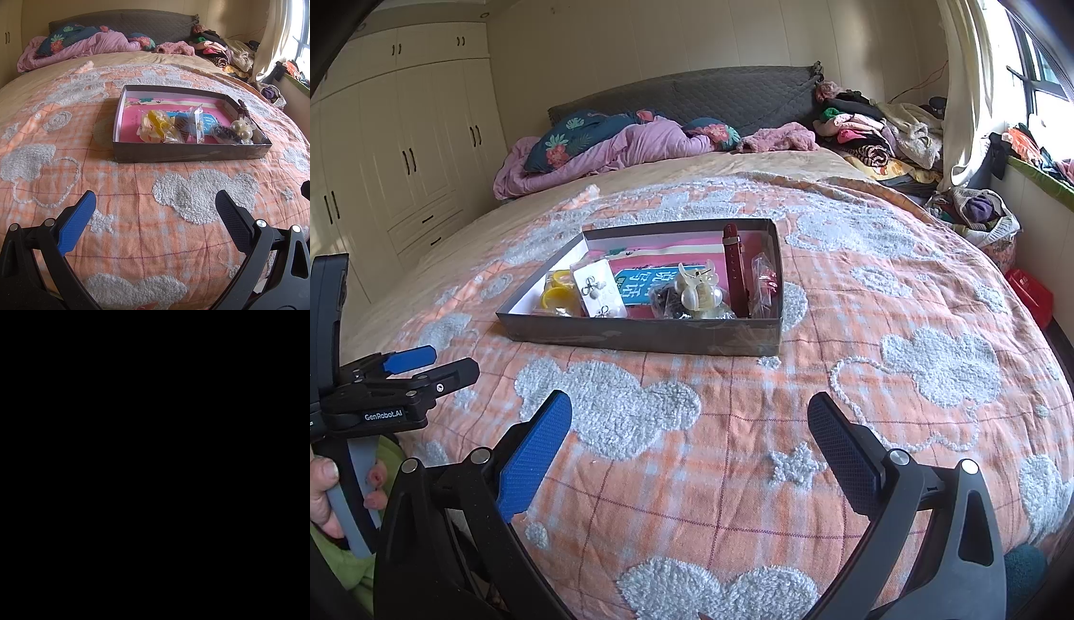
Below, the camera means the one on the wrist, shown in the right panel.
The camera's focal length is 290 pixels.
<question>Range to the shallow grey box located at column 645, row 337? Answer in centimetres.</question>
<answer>Estimated at 25.0 cm.</answer>
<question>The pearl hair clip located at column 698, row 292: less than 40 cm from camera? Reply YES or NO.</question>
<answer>YES</answer>
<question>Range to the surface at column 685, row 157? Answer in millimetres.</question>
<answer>Estimated at 1388 mm.</answer>
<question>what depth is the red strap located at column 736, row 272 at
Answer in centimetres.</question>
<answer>That's 25.7 cm.</answer>
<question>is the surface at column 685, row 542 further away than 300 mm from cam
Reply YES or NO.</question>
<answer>NO</answer>
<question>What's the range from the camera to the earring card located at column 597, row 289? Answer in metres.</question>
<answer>Close to 0.271 m.</answer>
